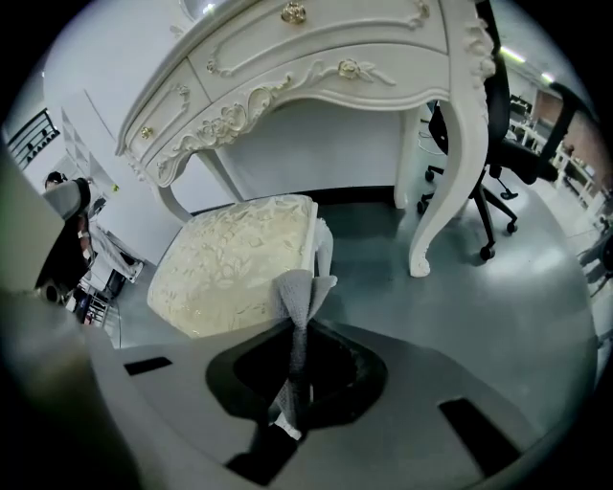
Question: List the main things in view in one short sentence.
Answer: There is an ornate white desk with drawers, a cream upholstered stool, a black office chair, a grey cloth and part of a gripper.

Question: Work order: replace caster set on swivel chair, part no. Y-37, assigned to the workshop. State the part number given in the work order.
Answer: Y-37

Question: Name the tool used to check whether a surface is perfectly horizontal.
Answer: A spirit level

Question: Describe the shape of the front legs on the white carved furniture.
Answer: Curved, tapering to a scrolled foot

Question: What distance is the grey cloth at x=299, y=292 from the camera at? Give it in cm. Leave out the unit.
Answer: 11.0

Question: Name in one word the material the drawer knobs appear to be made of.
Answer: Metal

